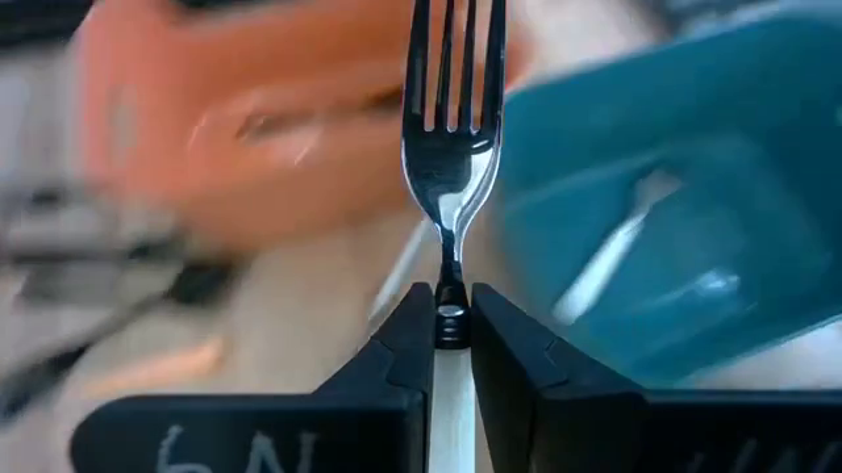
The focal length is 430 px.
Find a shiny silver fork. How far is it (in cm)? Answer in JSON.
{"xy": [451, 157], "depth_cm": 9.9}
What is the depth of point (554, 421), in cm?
5.8
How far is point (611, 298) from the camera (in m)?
0.317
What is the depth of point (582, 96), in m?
0.280
